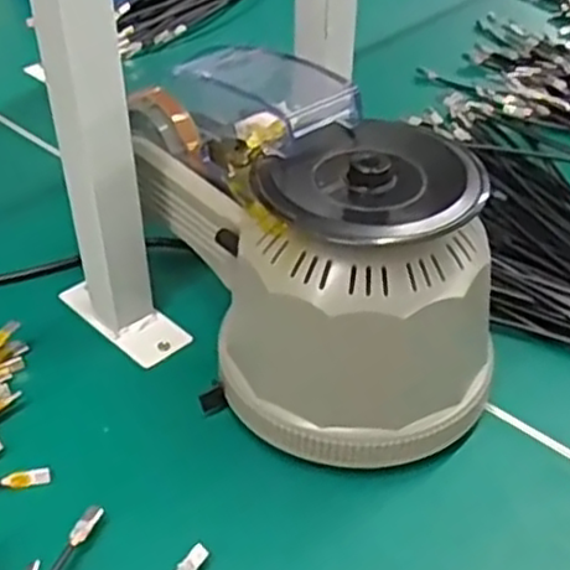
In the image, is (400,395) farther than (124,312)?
No

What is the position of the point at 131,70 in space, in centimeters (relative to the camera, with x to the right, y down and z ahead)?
(-16.3, -22.9, 87.9)

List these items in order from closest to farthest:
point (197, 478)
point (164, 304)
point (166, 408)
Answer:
point (197, 478)
point (166, 408)
point (164, 304)

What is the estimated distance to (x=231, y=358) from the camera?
0.46 m

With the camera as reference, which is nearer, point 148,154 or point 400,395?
point 400,395

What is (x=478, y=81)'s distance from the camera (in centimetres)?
81.7

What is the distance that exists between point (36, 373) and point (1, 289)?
9.0 cm

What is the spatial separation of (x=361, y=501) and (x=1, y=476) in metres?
0.20

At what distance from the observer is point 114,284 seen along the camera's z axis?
0.50 metres

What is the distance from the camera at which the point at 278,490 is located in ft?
1.39

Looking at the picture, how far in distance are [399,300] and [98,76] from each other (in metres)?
0.19

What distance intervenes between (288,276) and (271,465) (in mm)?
110

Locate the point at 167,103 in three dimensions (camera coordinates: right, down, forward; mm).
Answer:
(-76, -118, 533)

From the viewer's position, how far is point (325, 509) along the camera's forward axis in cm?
41.6

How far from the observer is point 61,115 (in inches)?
17.37

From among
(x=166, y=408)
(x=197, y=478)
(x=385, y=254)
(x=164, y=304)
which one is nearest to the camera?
(x=385, y=254)

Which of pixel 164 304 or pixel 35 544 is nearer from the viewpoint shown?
pixel 35 544

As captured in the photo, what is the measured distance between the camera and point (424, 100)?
2.632 feet

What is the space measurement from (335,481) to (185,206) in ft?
0.62

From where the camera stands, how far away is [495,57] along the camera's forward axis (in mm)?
869

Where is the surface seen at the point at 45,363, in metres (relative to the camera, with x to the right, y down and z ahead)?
(-0.151, 0.050, 0.511)

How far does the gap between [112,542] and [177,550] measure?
0.04m

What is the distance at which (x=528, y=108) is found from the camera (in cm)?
76.7
